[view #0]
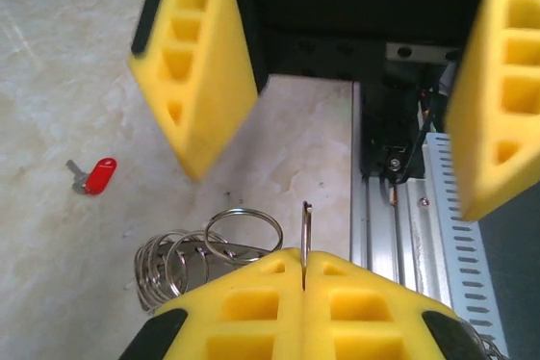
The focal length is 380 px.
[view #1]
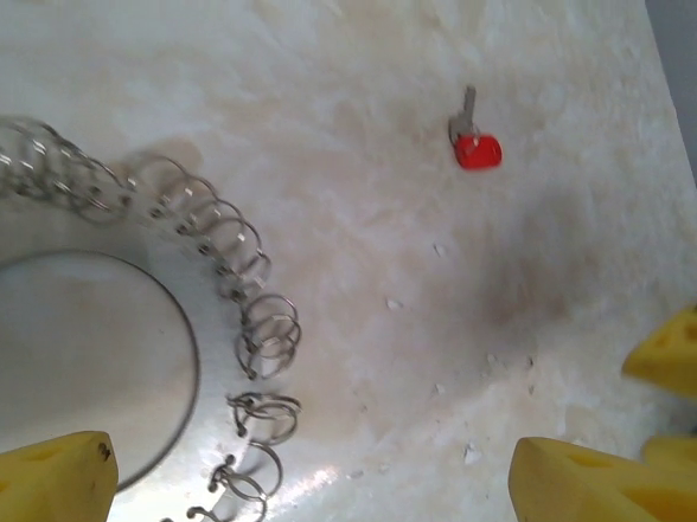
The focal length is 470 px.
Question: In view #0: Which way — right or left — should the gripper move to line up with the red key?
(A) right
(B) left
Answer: (B)

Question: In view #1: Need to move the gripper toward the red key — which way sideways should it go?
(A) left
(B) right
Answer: (B)

